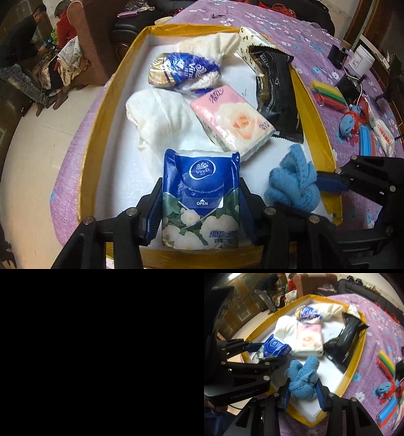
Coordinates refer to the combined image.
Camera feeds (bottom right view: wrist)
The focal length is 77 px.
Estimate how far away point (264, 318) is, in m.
1.769
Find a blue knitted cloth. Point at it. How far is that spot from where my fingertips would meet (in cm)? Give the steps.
Where the fingertips would meet: pixel (303, 380), depth ≈ 12.9 cm
Blue knitted cloth: pixel (304, 380), depth ≈ 9.3 cm
Forward = object depth - fingertip depth = 9.3 - 12.9 = -3.6 cm
Right of the fingertips ≈ 0.0 cm
Down from the fingertips ≈ -1.0 cm
Total distance = √(forward² + right² + down²) = √((-3.6)² + 0.0² + (-1.0)²) = 3.7 cm
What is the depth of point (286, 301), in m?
1.349
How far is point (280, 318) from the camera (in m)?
0.181
